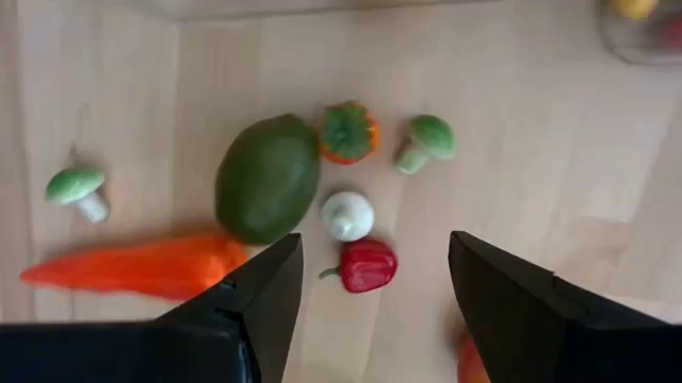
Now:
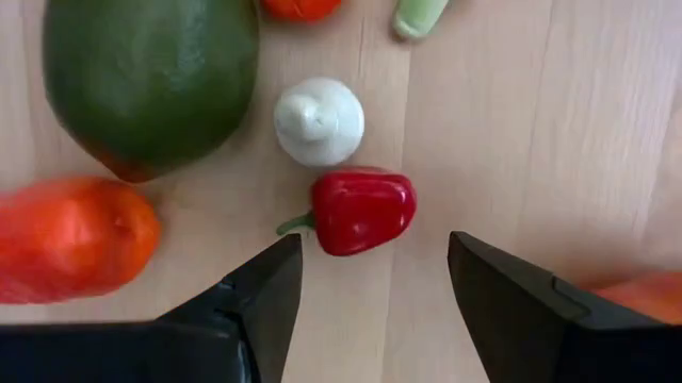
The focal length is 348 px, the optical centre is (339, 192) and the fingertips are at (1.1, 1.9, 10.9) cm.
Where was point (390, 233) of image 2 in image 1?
[382, 283]
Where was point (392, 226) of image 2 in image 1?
[383, 279]
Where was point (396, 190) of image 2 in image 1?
[387, 260]
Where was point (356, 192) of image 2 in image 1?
[365, 260]
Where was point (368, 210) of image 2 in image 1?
[370, 269]
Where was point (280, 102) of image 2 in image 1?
[327, 203]
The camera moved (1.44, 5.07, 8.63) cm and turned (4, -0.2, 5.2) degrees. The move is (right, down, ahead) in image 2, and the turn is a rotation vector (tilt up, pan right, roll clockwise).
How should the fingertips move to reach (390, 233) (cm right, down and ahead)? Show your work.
Match in image 1: (382, 283)
Lens distortion: small
Corrected for the turn = (382, 283) rotated by (-4, 0.2, -5.2) degrees = (393, 305)
Parallax in y = 305 - 233 = 72 px
Pixels from centre = 305 - 192 = 113 px
Depth = (focal length * move down - pixels from centre * move ahead) / parallax = (348 * 5.07 - 113 * 8.63) / 72 = (1764.36 - 975.19) / 72 = 789.17 / 72 = 11.0 cm
Right of the camera = (x - centre x) * depth / focal length = (390 - 339) * 11.0 / 348 = 1.6 cm
Down from the camera = (y - centre y) * depth / focal length = (233 - 192) * 11.0 / 348 = 1.3 cm
From the fingertips = (right, down, depth) - fingertips = (1.6, 1.3, 11.0) - (1.1, 1.9, 10.9) = (0.5, -0.6, 0.1) cm
Between the fingers? yes
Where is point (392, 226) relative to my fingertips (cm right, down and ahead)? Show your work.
Match in image 1: (383, 279)
Lens distortion: small
Corrected for the turn = (383, 279) rotated by (-4, 0.2, -5.2) degrees = (394, 301)
Parallax in y = 301 - 226 = 75 px
Pixels from centre = 301 - 192 = 109 px
Depth = (focal length * move down - pixels from centre * move ahead) / parallax = (348 * 5.07 - 109 * 8.63) / 75 = (1764.36 - 940.67) / 75 = 823.69 / 75 = 11.0 cm
Right of the camera = (x - centre x) * depth / focal length = (392 - 339) * 11.0 / 348 = 1.7 cm
Down from the camera = (y - centre y) * depth / focal length = (226 - 192) * 11.0 / 348 = 1.1 cm
From the fingertips = (right, down, depth) - fingertips = (1.7, 1.1, 11.0) - (1.1, 1.9, 10.9) = (0.6, -0.8, 0.1) cm
Between the fingers? yes
